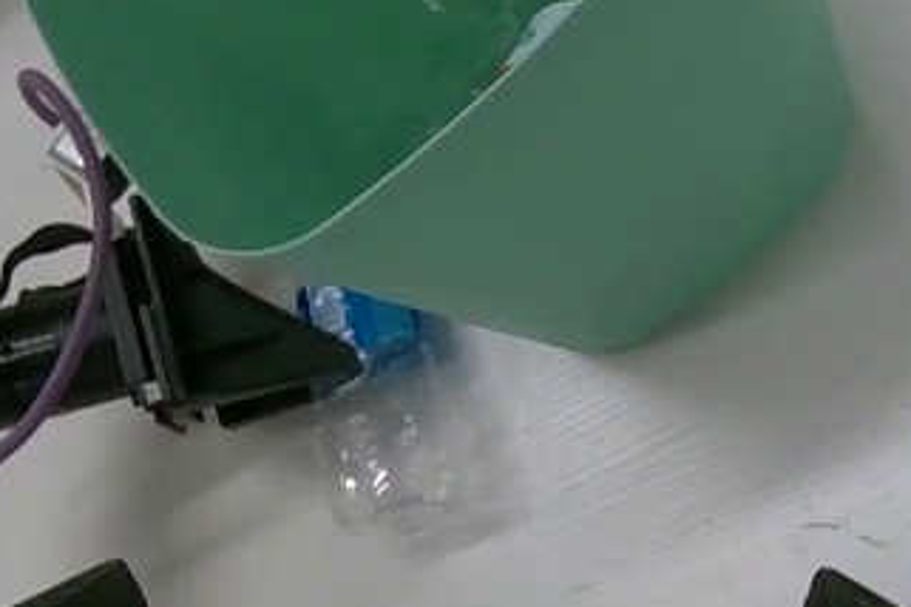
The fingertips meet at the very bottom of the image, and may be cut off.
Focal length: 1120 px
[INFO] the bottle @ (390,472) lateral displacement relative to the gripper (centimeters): left: 6
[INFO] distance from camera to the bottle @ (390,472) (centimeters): 57
